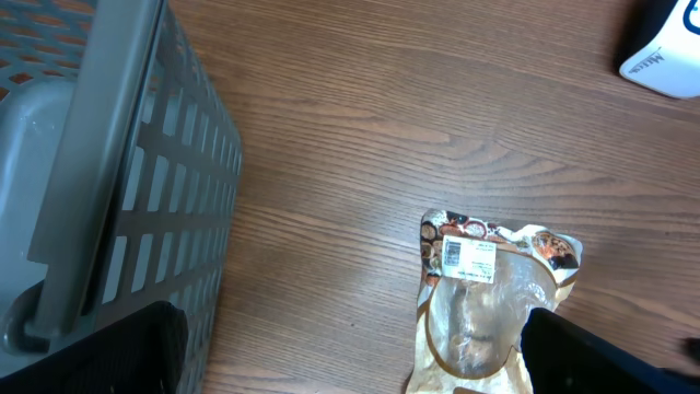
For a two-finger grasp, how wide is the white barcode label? About 0.050 m.
